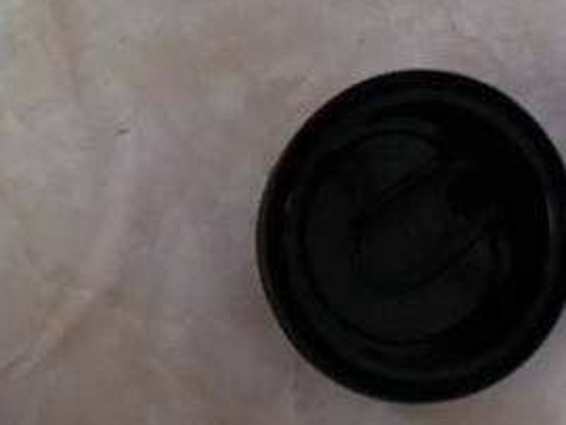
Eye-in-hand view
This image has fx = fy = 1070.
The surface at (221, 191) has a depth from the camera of 14 inches.
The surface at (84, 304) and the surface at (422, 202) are 5 inches apart.
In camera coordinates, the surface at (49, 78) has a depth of 15 inches.
